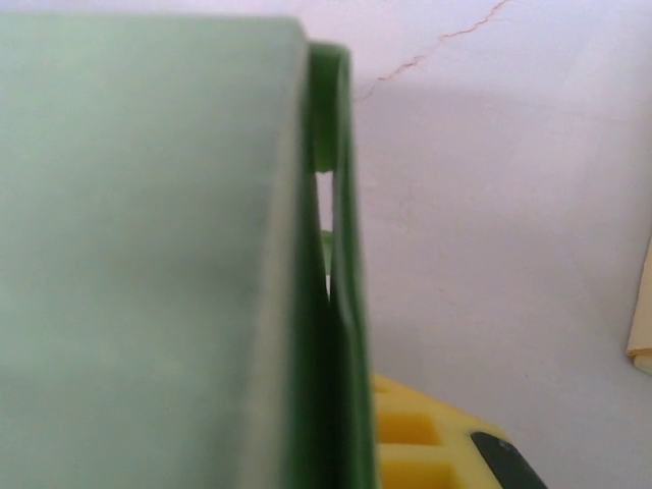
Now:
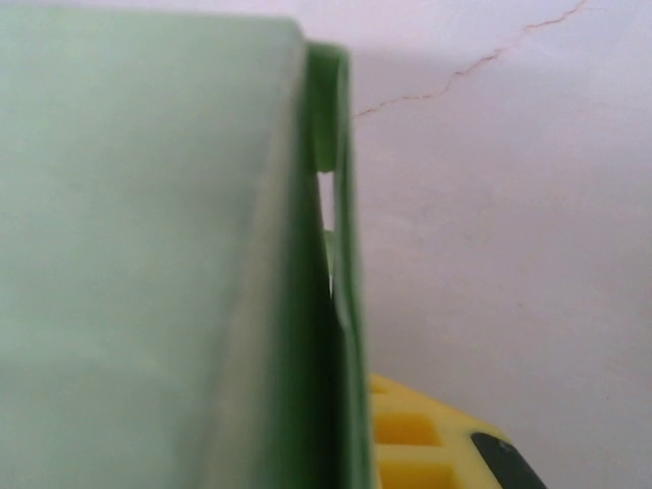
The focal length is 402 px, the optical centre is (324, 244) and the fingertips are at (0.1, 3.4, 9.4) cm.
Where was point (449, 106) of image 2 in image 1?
[373, 108]
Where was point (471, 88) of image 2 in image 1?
[393, 91]
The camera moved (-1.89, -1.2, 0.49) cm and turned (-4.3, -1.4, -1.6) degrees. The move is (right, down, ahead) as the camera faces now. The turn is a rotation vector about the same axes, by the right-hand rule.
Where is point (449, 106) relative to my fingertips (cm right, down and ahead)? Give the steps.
Same point in image 1: (373, 108)
Lens distortion: small
With the camera's turn undone = (373, 108) rotated by (4.3, 1.4, 1.6) degrees = (389, 75)
Shift in x = 389 − 449 = -60 px
Pixels from centre = 389 − 324 = 65 px
Depth = (focal length × move right − pixels from centre × move ahead) ÷ shift = (402 × (-1.89) − 65 × 0.49) ÷ (-60) = (-759.78 − 31.85) ÷ (-60) = -791.63 ÷ (-60) = 13.2 cm
Right of the camera = (x − centre x) × depth ÷ focal length = (449 − 324) × 13.2 ÷ 402 = 4.1 cm
Down from the camera = (y − centre y) × depth ÷ focal length = (106 − 244) × 13.2 ÷ 402 = -4.5 cm
Offset = (right, down, depth) − fingertips = (4.1, -4.5, 13.2) − (0.1, 3.4, 9.4) = (4.0, -7.9, 3.8) cm
Between the fingers? no
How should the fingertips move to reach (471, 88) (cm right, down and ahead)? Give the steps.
Same point in image 1: (393, 91)
Lens distortion: small
With the camera's turn undone = (393, 91) rotated by (4.3, 1.4, 1.6) degrees = (410, 57)
Shift in x = 410 − 471 = -61 px
Pixels from centre = 410 − 324 = 86 px
Depth = (focal length × move right − pixels from centre × move ahead) ÷ shift = (402 × (-1.89) − 86 × 0.49) ÷ (-61) = (-759.78 − 42.14) ÷ (-61) = -801.92 ÷ (-61) = 13.1 cm
Right of the camera = (x − centre x) × depth ÷ focal length = (471 − 324) × 13.1 ÷ 402 = 4.8 cm
Down from the camera = (y − centre y) × depth ÷ focal length = (88 − 244) × 13.1 ÷ 402 = -5.1 cm
Offset = (right, down, depth) − fingertips = (4.8, -5.1, 13.1) − (0.1, 3.4, 9.4) = (4.7, -8.5, 3.7) cm
Between the fingers? no
